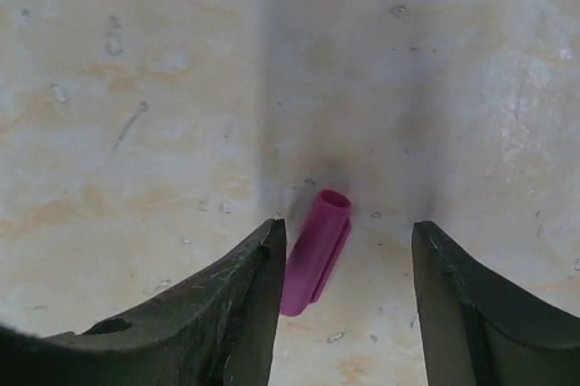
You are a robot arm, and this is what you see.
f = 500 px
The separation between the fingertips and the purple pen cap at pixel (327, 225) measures 8 mm.
